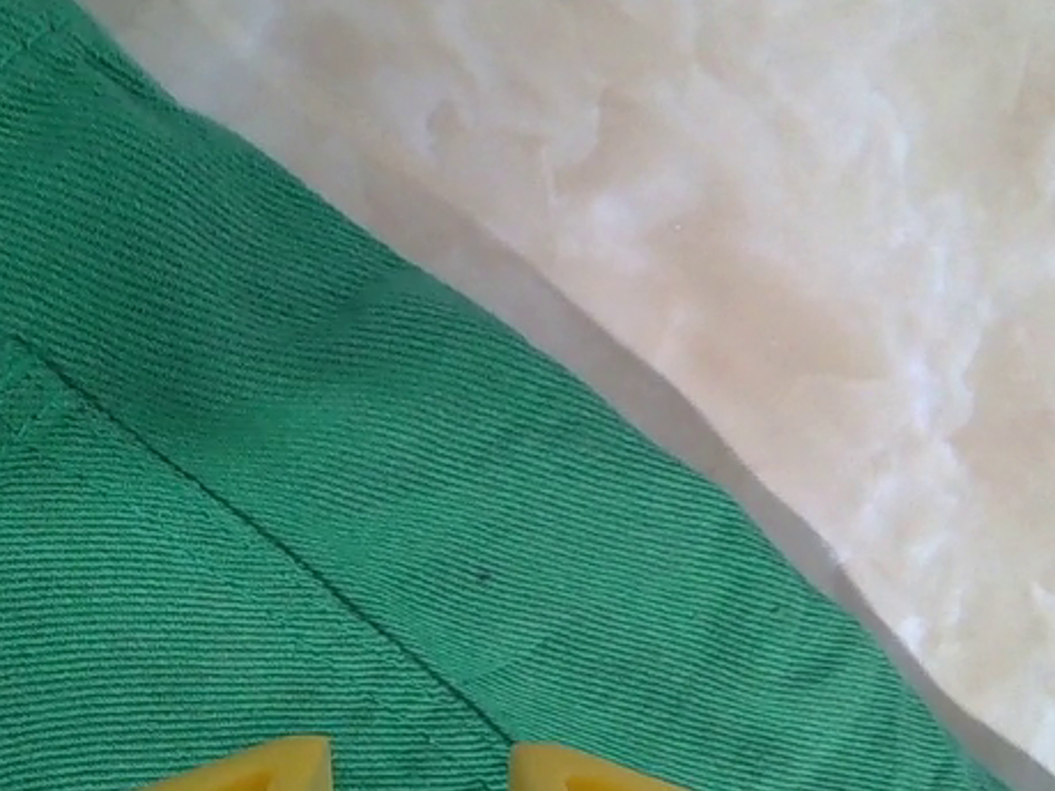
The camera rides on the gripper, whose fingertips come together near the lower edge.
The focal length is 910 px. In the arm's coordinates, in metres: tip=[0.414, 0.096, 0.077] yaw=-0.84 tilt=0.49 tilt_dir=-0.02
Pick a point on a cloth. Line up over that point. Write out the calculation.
Cloth: pixel (159, 472)
Spot straight below the gripper: (306, 634)
Error right in the image ≈ -0.022 m
Error up in the image ≈ 0.026 m
Image right, in the arm's axes = (cos(yaw), sin(yaw)) = (cos(-0.84), sin(-0.84)) = (0.667, -0.745)
Image up, in the arm's axes = (-sin(yaw), cos(yaw)) = (0.745, 0.667)
Move = error right × image right + error up × image up = -0.022 × (0.667, -0.745) + 0.026 × (0.745, 0.667) = (0.005, 0.034) m
Goal = tip + move = (0.414, 0.096) + (0.005, 0.034) = (0.419, 0.130) m
Distance to move = √(0.005² + 0.034²) = 0.034 m
Lined up already (within 0.02 m)? 0.034 ≥ 0.02, so no
